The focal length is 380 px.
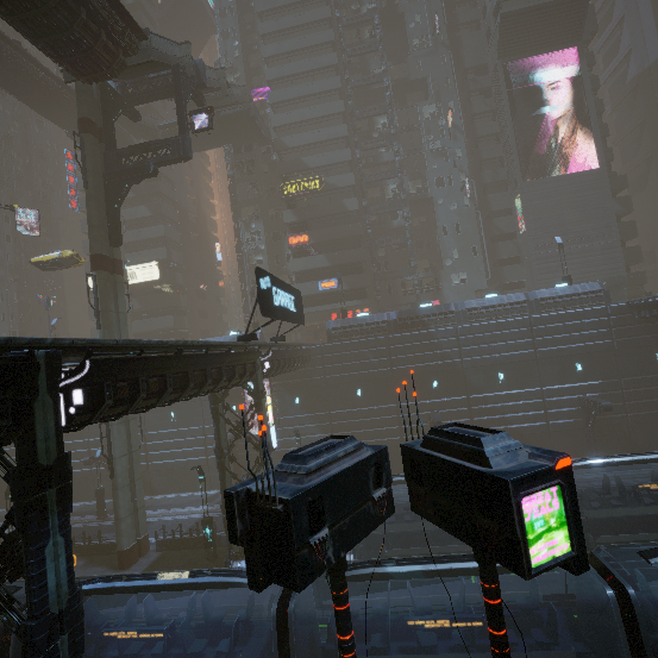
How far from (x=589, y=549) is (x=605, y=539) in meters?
1.73

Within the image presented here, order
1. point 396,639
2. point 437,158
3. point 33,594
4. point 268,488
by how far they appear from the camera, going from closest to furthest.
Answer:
point 268,488 < point 33,594 < point 396,639 < point 437,158

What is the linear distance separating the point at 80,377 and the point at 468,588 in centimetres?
1604

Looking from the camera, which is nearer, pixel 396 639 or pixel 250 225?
pixel 396 639

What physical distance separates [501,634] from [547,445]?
98.8 ft

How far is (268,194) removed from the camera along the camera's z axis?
49.2 meters

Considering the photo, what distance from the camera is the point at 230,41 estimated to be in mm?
49104

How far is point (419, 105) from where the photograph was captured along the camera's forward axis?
1826 inches

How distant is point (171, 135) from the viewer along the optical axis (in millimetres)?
43666

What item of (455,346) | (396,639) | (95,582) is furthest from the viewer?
(455,346)

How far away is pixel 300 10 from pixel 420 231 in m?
30.9

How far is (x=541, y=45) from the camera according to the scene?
139 feet

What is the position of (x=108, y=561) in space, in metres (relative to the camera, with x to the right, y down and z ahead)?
(-13.87, 14.63, 24.51)

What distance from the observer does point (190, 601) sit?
1205 centimetres

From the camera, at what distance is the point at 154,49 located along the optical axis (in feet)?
77.6

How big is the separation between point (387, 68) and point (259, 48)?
17.2 meters

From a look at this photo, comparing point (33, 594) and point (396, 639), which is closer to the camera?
point (33, 594)

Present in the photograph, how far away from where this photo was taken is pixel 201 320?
56.8m

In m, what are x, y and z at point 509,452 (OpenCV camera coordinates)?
(2.59, 1.76, 5.42)

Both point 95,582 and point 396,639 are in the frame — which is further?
point 95,582

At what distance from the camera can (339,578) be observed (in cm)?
626

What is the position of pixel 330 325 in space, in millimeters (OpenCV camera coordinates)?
(162, -375, 35064)

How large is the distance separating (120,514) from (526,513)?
82.7 feet
